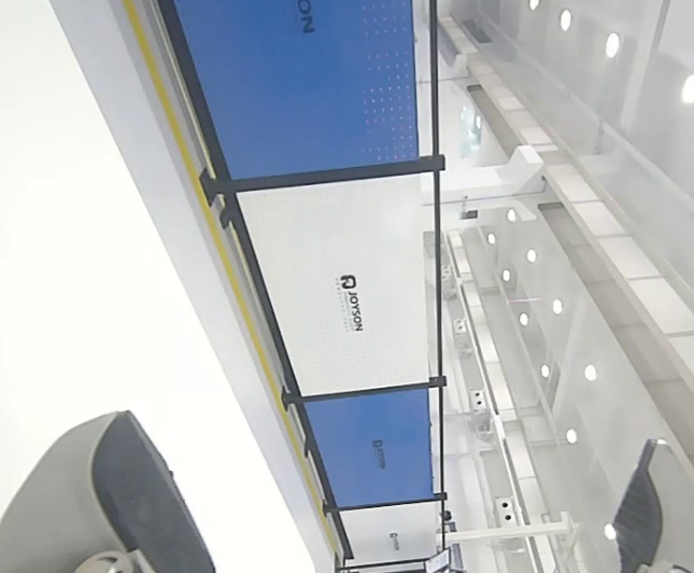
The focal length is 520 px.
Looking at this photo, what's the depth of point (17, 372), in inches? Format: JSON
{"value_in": 12}
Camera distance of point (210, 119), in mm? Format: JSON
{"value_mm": 2321}
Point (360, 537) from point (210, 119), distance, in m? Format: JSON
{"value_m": 3.07}
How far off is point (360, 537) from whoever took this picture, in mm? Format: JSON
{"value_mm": 3686}
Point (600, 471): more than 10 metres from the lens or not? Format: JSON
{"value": false}
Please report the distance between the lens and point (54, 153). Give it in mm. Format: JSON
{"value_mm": 380}
